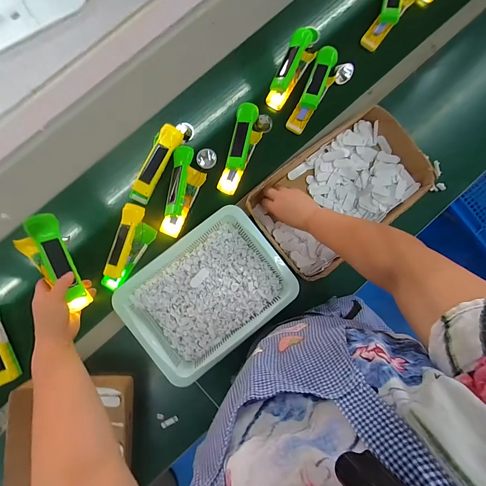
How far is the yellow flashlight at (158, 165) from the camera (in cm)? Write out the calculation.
Endpoints: (185, 122), (131, 199)
True size ≈ 21.6 cm
Apparent size = √((185 - 131)² + (199 - 122)²) = 94 px
Focal length ≈ 280 px
Distance from the camera = focal length · true size / apparent size = 280 · 21.6 / 94 = 64.3 cm
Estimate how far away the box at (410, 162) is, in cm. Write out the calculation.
Endpoints: (273, 246), (409, 136)
True size ≈ 41.0 cm
Apparent size = √((409 - 273)² + (246 - 136)²) = 175 px
Distance from the camera = focal length · true size / apparent size = 280 · 41.0 / 175 = 65.6 cm
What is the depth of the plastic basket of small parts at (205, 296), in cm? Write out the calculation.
Endpoints: (140, 345), (269, 243)
True size ≈ 34.6 cm
Apparent size = √((269 - 140)² + (345 - 243)²) = 164 px
Distance from the camera = focal length · true size / apparent size = 280 · 34.6 / 164 = 59.1 cm
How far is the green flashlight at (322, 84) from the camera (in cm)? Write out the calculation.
Endpoints: (349, 62), (288, 130)
True size ≈ 22.2 cm
Apparent size = √((349 - 288)² + (130 - 62)²) = 91 px
Distance from the camera = focal length · true size / apparent size = 280 · 22.2 / 91 = 68.3 cm
